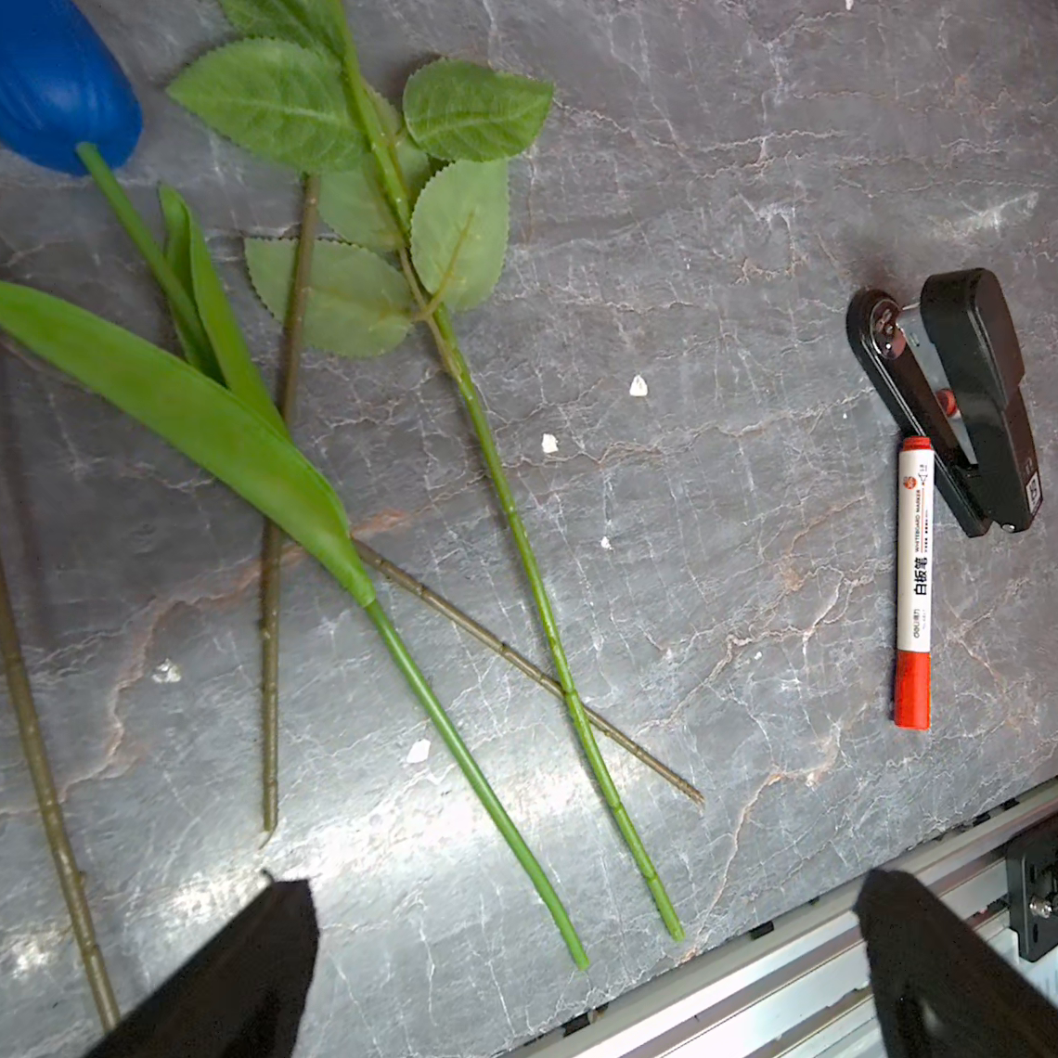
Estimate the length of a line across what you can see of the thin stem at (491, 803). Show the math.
Actual size: about 15.9 cm
Endpoints: (371, 603), (588, 965)
Size in the image = sqrt((588 - 371)^2 + (965 - 603)^2) = 422 px
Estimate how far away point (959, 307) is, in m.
0.280
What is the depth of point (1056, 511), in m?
0.422
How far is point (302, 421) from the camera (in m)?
0.202
